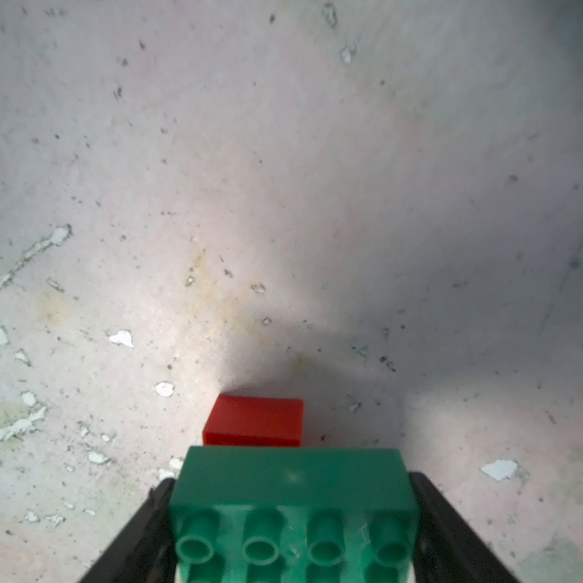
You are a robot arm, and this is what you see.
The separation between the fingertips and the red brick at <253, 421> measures 22 millimeters.
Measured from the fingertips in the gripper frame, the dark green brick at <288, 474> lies 0 millimeters right, 13 millimeters up and 6 millimeters back.
